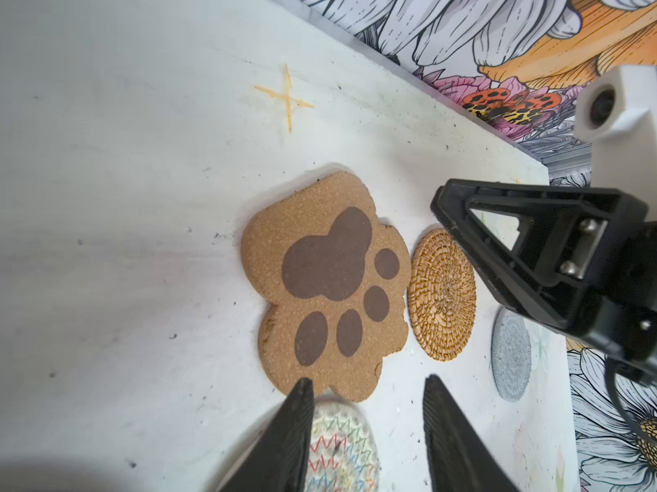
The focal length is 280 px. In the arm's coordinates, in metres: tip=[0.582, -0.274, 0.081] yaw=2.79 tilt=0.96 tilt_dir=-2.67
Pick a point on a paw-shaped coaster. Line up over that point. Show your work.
Paw-shaped coaster: pixel (326, 263)
Spot straight below the gripper: (286, 365)
Offset right in the image: about 0.022 m
Offset up in the image: about 0.047 m
Image right, in the arm's axes = (cos(yaw), sin(yaw)) = (cos(2.79), sin(2.79)) = (-0.939, 0.344)
Image up, in the arm's axes = (-sin(yaw), cos(yaw)) = (-0.344, -0.939)
Move = offset right * image right + offset up * image up = 0.022 * (-0.939, 0.344) + 0.047 * (-0.344, -0.939) = (-0.037, -0.037) m
Target = tip + move = (0.582, -0.274) + (-0.037, -0.037) = (0.545, -0.311) m
Length of the move = sqrt((-0.037)^2 + (-0.037)^2) = 0.052 m
Lined up before moving (within 0.02 m)? 0.052 >= 0.02, so no
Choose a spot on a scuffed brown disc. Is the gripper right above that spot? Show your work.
Scuffed brown disc: pixel (441, 292)
Spot straight below the gripper: (286, 365)
Offset right in the image: about 0.142 m
Offset up in the image: about 0.031 m
Image right, in the arm's axes = (cos(yaw), sin(yaw)) = (cos(2.79), sin(2.79)) = (-0.939, 0.344)
Image up, in the arm's axes = (-sin(yaw), cos(yaw)) = (-0.344, -0.939)
Move = offset right * image right + offset up * image up = 0.142 * (-0.939, 0.344) + 0.031 * (-0.344, -0.939) = (-0.144, 0.020) m
Target = tip + move = (0.582, -0.274) + (-0.144, 0.020) = (0.438, -0.254) m
Length of the move = sqrt((-0.144)^2 + 0.020^2) = 0.145 m
Lined up (within 0.02 m)? 0.145 >= 0.02, so no
